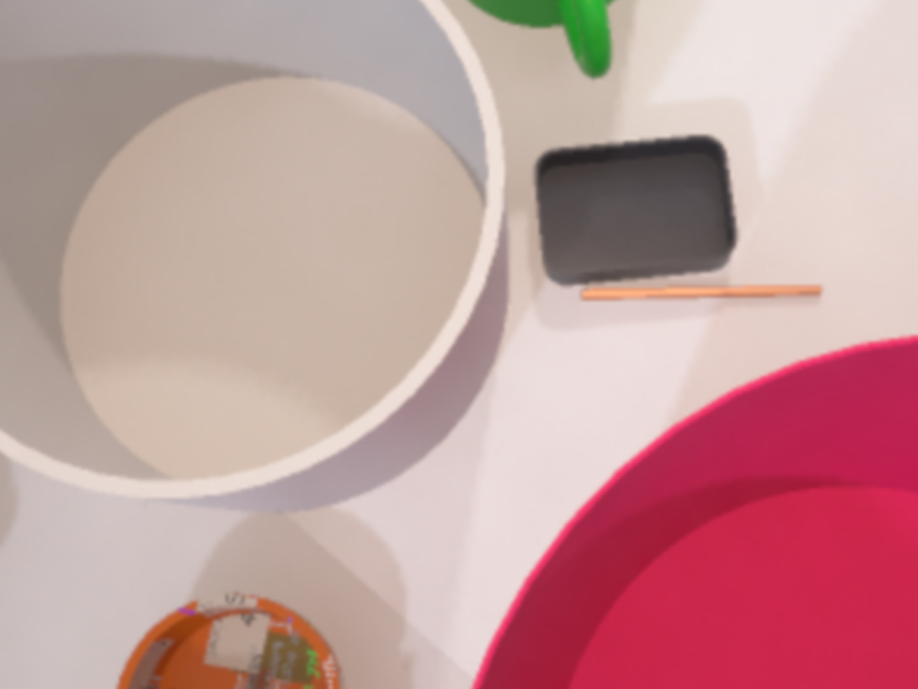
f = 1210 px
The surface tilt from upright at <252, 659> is 90°.
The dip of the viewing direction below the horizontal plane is 76°.
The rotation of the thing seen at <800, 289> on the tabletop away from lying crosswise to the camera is 0°.
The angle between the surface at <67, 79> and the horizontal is 87°.
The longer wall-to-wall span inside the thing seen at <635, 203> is 6.2 cm.
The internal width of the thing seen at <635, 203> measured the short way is 4.1 cm.
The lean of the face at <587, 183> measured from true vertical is 90°.
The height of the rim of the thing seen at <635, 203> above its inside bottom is 1.3 cm.
